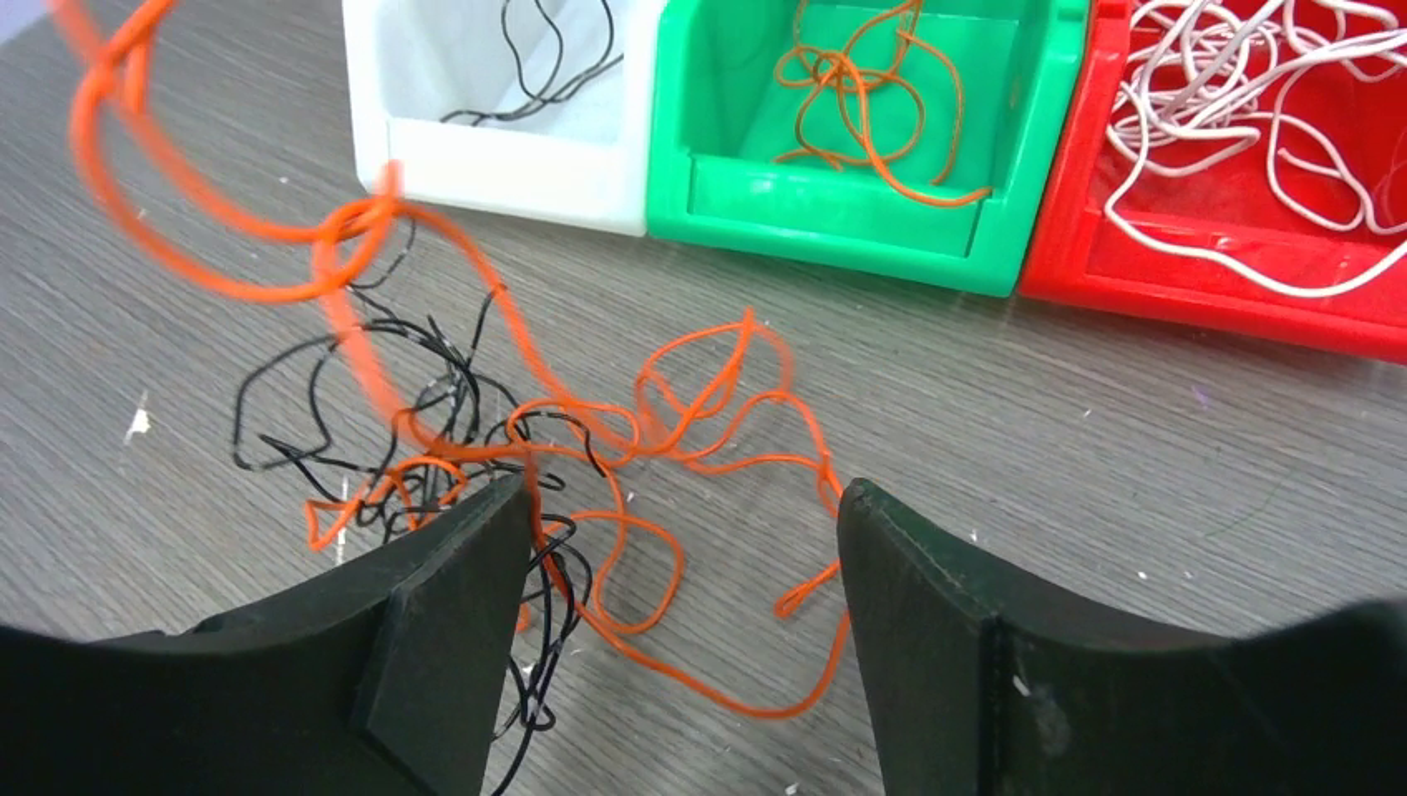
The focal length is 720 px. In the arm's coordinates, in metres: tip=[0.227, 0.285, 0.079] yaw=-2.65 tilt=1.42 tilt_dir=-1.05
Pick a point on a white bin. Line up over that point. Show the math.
White bin: at (550, 166)
Where the gripper would land: (717, 595)
Gap right in the picture: about -0.051 m
Gap up in the picture: about 0.140 m
Picture right, in the arm's axes = (cos(yaw), sin(yaw)) = (cos(-2.65), sin(-2.65)) = (-0.882, -0.472)
Picture up, in the arm's axes = (-sin(yaw), cos(yaw)) = (0.472, -0.882)
Move = gap right * picture right + gap up * picture up = -0.051 * (-0.882, -0.472) + 0.140 * (0.472, -0.882) = (0.111, -0.099) m
New position = tip + move = (0.227, 0.285) + (0.111, -0.099) = (0.338, 0.186) m
Distance to move = sqrt(0.111^2 + (-0.099)^2) = 0.149 m
Lined up to begin with (within 0.02 m)? 0.149 >= 0.02, so no
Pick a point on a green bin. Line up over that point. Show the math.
Green bin: at (803, 211)
Where the gripper would land: (717, 595)
Gap right in the picture: about 0.034 m
Gap up in the picture: about 0.108 m
Picture right, in the arm's axes = (cos(yaw), sin(yaw)) = (cos(-2.65), sin(-2.65)) = (-0.882, -0.472)
Picture up, in the arm's axes = (-sin(yaw), cos(yaw)) = (0.472, -0.882)
Move = gap right * picture right + gap up * picture up = 0.034 * (-0.882, -0.472) + 0.108 * (0.472, -0.882) = (0.021, -0.111) m
New position = tip + move = (0.227, 0.285) + (0.021, -0.111) = (0.248, 0.174) m
Distance to move = sqrt(0.021^2 + (-0.111)^2) = 0.113 m
Lined up to begin with (within 0.02 m)? 0.113 >= 0.02, so no
